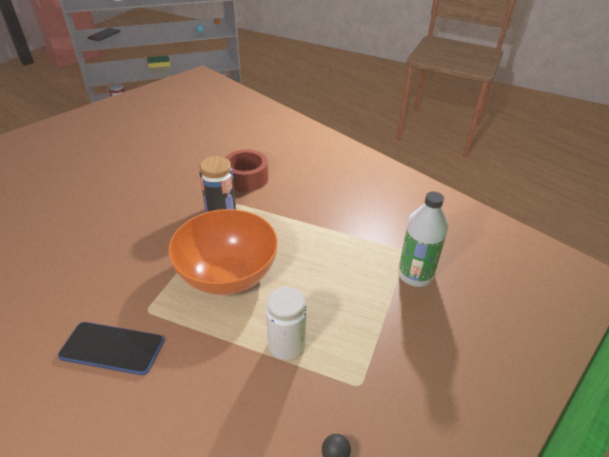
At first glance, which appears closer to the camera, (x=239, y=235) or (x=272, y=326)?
(x=272, y=326)

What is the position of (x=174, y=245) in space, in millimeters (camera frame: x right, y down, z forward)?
(-232, 30, 861)

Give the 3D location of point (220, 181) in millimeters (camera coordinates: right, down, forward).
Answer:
(-164, -92, 937)

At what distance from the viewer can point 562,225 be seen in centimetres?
216.4

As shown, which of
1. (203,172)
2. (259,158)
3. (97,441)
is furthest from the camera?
(259,158)

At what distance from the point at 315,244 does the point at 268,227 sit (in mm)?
119

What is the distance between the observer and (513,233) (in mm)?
993

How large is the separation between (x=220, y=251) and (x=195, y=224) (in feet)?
0.237

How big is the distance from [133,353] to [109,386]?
0.185 ft

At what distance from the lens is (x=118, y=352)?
76.0cm

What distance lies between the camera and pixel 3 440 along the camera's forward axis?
66.6 cm

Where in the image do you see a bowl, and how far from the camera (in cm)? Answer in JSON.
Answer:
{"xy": [224, 250], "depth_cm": 93.1}

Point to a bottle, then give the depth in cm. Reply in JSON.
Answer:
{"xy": [423, 242], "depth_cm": 80.6}

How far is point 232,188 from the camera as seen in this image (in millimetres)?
975

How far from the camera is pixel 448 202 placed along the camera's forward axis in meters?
1.069

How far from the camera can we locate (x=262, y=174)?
107.6 centimetres

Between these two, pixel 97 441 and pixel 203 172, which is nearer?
pixel 97 441

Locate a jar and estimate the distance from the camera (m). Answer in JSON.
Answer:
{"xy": [285, 323], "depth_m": 0.696}

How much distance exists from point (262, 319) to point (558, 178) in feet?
7.163

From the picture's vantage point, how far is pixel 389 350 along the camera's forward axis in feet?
2.544
